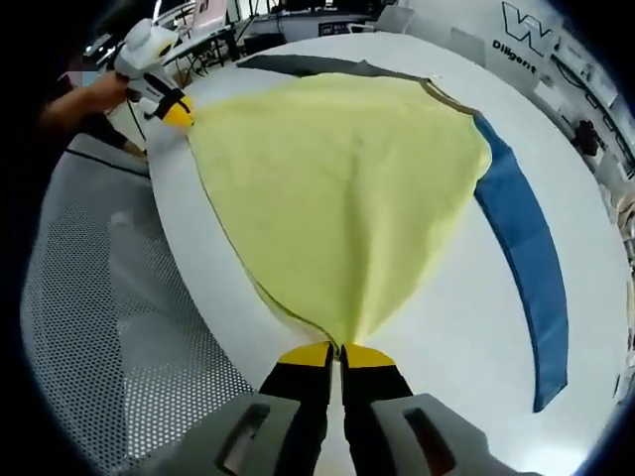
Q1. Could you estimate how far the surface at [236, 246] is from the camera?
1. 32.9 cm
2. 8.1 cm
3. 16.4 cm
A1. 3

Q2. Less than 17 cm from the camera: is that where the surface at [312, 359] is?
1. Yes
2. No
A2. 1

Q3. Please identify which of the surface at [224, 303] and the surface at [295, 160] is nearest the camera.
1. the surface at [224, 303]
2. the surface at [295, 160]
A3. 1

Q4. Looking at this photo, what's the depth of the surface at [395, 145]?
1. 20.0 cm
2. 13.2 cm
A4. 1

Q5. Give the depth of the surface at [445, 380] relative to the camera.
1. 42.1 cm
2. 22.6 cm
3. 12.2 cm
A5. 3

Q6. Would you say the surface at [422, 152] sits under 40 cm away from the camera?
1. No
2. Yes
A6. 2

